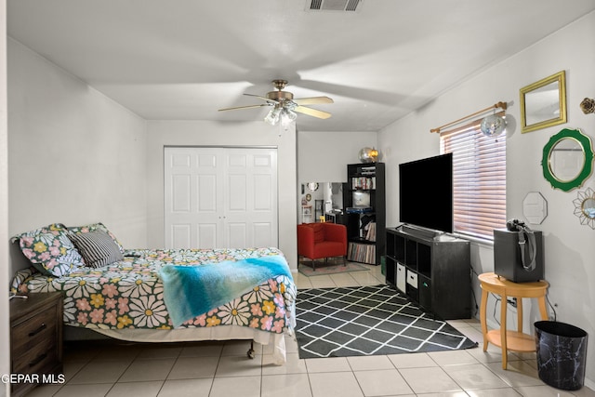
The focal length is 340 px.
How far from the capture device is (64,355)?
274cm

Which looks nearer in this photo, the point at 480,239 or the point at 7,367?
the point at 7,367

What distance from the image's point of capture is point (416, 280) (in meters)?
3.79

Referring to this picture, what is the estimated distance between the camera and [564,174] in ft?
7.97

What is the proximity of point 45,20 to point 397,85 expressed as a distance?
3.10 meters

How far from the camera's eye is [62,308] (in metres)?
2.46

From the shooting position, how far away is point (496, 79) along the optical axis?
10.2ft

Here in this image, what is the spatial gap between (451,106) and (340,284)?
2.67m

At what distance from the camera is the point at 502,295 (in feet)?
8.20

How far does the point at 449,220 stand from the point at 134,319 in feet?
9.69

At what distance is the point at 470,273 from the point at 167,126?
15.3 feet

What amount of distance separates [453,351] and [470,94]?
2.46 metres

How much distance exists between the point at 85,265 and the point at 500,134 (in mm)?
3839

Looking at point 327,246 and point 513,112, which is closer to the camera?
point 513,112

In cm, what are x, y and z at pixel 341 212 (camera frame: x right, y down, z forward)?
(81, 25, 623)

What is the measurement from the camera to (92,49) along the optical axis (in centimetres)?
277

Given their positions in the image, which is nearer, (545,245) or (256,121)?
(545,245)

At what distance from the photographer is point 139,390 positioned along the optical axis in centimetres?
229

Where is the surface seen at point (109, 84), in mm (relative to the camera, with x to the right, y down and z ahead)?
(-1992, -1210, 3607)

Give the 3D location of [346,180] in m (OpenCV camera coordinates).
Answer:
(0.93, -0.33, 6.46)

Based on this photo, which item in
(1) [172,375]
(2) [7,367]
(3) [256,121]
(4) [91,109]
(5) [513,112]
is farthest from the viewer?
(3) [256,121]

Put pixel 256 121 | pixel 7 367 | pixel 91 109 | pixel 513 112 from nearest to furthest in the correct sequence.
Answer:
pixel 7 367, pixel 513 112, pixel 91 109, pixel 256 121

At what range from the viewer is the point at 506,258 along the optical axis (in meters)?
2.56
